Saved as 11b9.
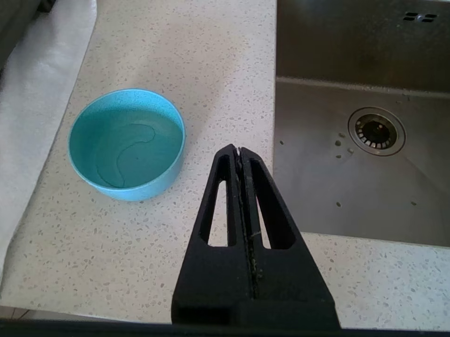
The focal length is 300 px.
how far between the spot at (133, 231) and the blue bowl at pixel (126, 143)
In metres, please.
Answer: about 0.100 metres
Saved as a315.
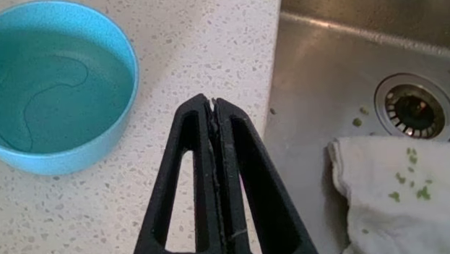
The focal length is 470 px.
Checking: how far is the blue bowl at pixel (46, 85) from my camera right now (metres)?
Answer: about 0.326 metres
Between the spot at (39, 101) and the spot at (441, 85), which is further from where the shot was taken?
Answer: the spot at (441, 85)
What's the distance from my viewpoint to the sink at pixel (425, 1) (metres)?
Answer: about 0.668 metres
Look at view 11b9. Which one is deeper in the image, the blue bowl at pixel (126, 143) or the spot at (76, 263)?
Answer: the blue bowl at pixel (126, 143)
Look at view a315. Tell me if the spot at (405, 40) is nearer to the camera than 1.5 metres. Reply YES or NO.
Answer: YES
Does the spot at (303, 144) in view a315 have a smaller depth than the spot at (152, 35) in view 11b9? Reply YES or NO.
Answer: NO
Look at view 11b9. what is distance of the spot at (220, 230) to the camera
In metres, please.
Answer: about 0.308 metres
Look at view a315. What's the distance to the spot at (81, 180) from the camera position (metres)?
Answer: about 0.311 metres
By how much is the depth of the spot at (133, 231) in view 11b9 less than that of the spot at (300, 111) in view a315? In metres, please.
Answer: 0.354 metres
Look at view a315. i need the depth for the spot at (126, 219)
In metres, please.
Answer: about 0.305 metres
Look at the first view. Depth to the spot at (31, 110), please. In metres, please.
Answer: about 0.352 metres
